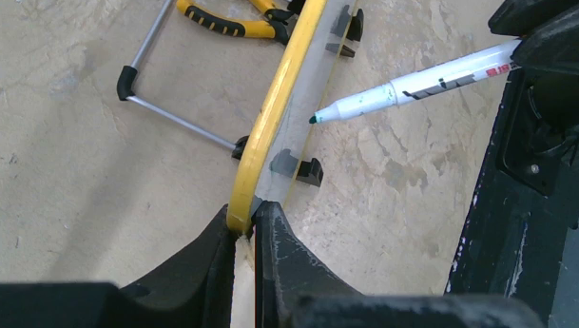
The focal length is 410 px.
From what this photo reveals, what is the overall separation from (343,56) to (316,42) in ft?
0.86

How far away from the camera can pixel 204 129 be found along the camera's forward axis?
1.039 feet

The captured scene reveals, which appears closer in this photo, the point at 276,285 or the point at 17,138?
the point at 276,285

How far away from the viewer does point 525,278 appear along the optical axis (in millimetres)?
397

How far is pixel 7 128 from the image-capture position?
0.881 feet

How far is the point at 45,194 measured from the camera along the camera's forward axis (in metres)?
0.27

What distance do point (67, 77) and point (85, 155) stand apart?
60mm

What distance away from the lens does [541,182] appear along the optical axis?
428 millimetres

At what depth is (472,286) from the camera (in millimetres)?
378

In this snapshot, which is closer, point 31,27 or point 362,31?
point 31,27

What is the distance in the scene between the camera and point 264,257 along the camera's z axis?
9.5 centimetres

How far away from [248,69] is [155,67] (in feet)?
0.25

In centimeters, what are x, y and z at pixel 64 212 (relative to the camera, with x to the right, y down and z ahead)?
(-15.3, 3.3, 27.2)

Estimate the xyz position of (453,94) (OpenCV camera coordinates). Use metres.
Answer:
(0.169, -0.072, 0.421)

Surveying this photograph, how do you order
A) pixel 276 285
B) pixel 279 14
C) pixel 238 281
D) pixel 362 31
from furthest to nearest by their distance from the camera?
pixel 362 31, pixel 279 14, pixel 238 281, pixel 276 285

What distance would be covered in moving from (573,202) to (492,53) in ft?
1.27

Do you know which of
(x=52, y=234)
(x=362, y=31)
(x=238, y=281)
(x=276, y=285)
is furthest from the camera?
(x=362, y=31)

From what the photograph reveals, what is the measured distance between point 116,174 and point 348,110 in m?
0.20

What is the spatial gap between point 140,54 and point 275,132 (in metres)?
0.25

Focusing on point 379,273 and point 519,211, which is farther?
point 519,211

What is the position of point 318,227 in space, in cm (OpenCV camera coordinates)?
(2.3, 5.1, 33.7)

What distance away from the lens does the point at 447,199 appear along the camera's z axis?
0.39 meters

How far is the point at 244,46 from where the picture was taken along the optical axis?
34.6 centimetres
